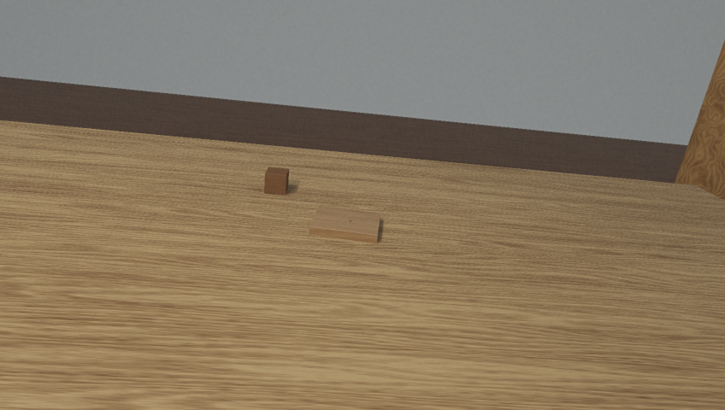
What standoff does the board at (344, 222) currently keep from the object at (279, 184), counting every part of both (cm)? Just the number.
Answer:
7.8
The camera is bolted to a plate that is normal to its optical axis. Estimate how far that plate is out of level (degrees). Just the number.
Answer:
68
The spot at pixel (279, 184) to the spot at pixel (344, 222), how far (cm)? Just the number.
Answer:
15.0
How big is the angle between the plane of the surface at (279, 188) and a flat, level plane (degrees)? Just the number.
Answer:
90
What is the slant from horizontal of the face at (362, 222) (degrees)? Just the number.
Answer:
0
